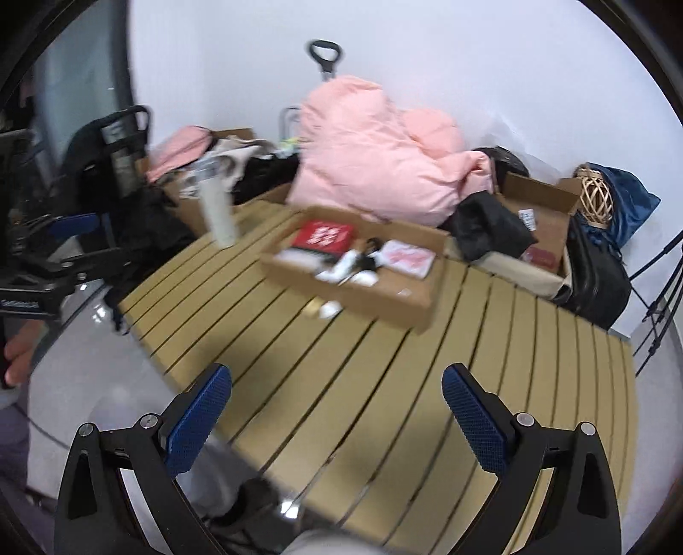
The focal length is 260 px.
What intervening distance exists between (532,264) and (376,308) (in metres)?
0.44

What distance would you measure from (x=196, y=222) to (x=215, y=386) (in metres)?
0.98

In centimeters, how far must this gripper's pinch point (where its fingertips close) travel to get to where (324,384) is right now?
24.3

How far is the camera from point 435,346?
0.39 meters

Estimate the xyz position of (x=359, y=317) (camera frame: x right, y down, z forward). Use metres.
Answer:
(0.037, 0.048, 0.435)

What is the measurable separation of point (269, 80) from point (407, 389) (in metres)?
1.39

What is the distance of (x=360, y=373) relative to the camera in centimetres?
36.2

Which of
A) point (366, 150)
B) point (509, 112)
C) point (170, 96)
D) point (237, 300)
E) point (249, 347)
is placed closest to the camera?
point (249, 347)

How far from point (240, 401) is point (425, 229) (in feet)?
1.50

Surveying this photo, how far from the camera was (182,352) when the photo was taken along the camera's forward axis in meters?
0.39

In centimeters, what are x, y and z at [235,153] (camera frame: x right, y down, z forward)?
(-32.9, -44.0, 72.4)

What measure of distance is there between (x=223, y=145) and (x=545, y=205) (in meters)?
1.05

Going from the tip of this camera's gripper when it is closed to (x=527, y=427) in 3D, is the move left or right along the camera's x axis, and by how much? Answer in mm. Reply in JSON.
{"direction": "right", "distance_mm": 60}

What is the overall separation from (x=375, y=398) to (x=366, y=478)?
11.2 centimetres

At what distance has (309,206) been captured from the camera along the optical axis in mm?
627

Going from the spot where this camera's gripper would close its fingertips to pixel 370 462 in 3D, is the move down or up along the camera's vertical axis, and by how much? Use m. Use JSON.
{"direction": "down", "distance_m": 0.177}

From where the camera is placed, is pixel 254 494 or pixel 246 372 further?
pixel 254 494

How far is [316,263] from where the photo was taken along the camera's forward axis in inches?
18.97

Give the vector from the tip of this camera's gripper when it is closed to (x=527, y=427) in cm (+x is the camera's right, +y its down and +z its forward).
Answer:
(6.0, 0.8, -7.0)

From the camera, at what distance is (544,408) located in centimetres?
28.2

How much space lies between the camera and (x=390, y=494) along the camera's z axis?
0.24 m

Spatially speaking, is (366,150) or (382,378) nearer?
(382,378)

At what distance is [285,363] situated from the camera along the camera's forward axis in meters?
0.38

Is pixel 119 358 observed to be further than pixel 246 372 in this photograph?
Yes

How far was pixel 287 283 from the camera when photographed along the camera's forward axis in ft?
1.54

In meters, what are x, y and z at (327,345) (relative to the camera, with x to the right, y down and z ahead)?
(-0.016, 0.086, 0.398)

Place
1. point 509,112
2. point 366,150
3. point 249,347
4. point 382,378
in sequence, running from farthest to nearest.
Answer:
1. point 509,112
2. point 366,150
3. point 249,347
4. point 382,378
